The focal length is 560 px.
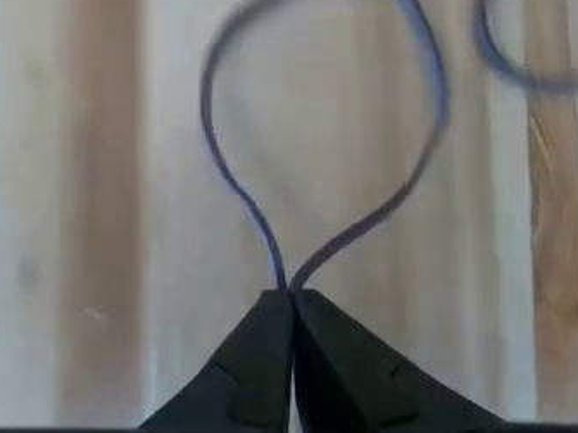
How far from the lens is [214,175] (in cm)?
12.4

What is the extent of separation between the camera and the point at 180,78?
0.406 ft

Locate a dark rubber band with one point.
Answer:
[323, 112]

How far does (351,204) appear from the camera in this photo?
4.99 inches

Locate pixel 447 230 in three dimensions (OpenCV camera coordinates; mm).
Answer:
(35, 3, 129)

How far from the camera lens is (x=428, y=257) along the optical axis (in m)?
0.128

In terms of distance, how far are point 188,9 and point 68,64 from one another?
30 millimetres

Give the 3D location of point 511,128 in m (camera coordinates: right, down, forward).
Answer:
(0.050, -0.020, 0.132)

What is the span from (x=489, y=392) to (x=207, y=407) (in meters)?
0.088

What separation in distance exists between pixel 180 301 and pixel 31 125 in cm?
5.1

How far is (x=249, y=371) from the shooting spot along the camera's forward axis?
0.231ft

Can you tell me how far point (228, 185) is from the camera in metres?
0.124

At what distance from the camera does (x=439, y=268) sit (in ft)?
0.421

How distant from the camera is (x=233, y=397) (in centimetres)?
6.4
